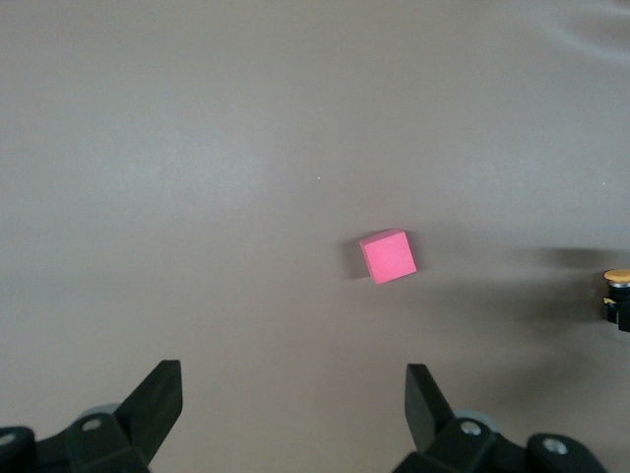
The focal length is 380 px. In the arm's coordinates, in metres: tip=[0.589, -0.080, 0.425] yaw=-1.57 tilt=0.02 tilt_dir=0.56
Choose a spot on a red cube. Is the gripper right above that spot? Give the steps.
Red cube: pixel (388, 256)
Spot straight below the gripper: (315, 262)
Gap right in the image: about 0.103 m
Gap up in the image: about 0.012 m
Image right, in the arm's axes = (cos(yaw), sin(yaw)) = (cos(-1.57), sin(-1.57)) = (0.001, -1.000)
Image up, in the arm's axes = (-sin(yaw), cos(yaw)) = (1.000, 0.001)
Move = gap right * image right + gap up * image up = 0.103 * (0.001, -1.000) + 0.012 * (1.000, 0.001) = (0.012, -0.103) m
Target = tip + move = (0.589, -0.080) + (0.012, -0.103) = (0.601, -0.183) m
Distance to move = sqrt(0.012^2 + (-0.103)^2) = 0.104 m
Lined up (within 0.02 m)? 0.104 >= 0.02, so no
